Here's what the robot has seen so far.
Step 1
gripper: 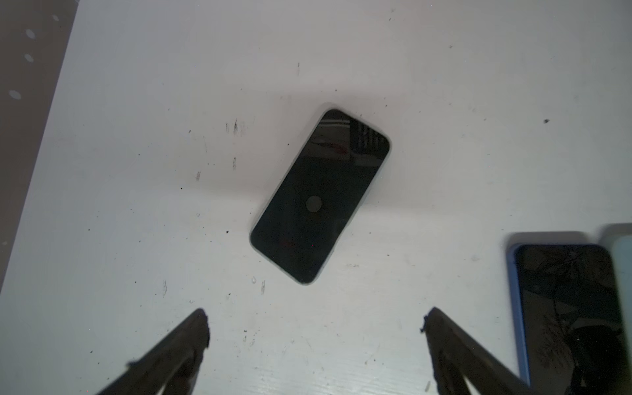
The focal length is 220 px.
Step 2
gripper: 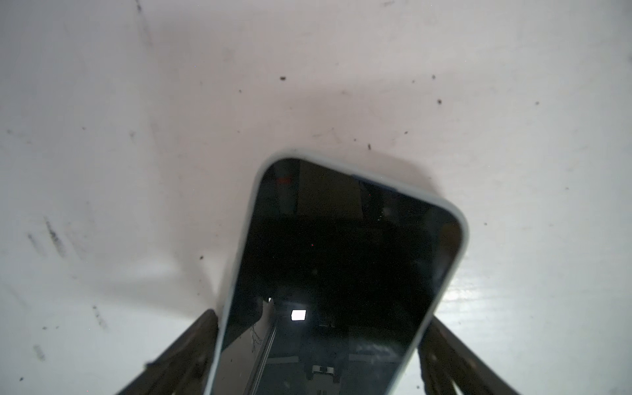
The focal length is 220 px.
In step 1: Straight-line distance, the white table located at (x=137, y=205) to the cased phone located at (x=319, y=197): 0.194 metres.
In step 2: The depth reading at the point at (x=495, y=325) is 0.088 metres.
